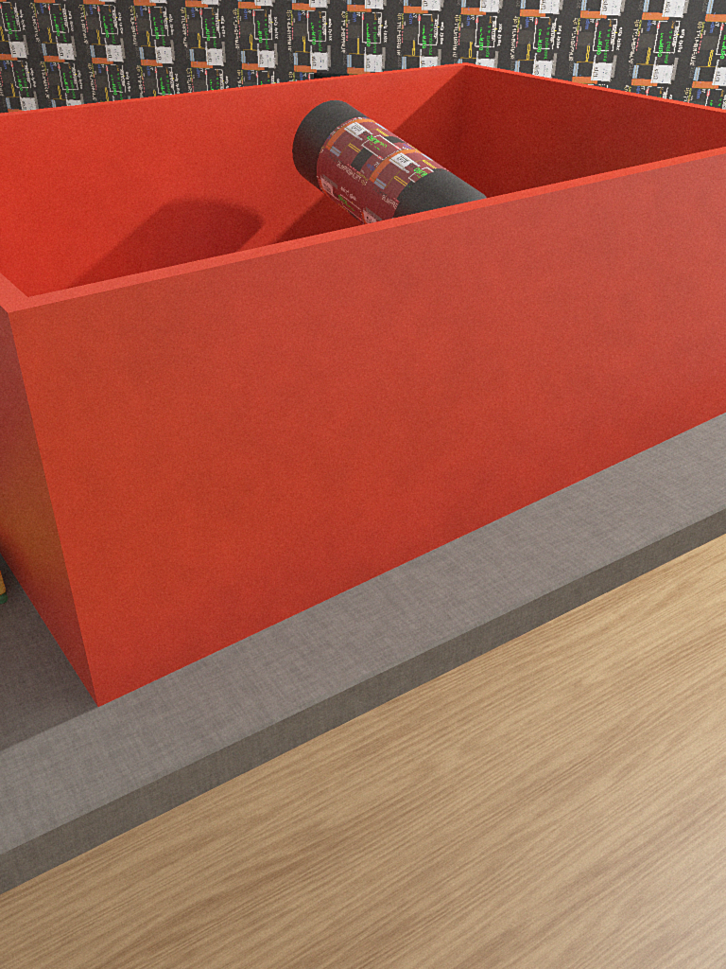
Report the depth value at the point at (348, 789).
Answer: 1.38 meters.
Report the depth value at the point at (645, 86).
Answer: 3.19 meters.
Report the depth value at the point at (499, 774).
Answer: 1.41 meters.
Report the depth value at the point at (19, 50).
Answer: 3.59 meters.
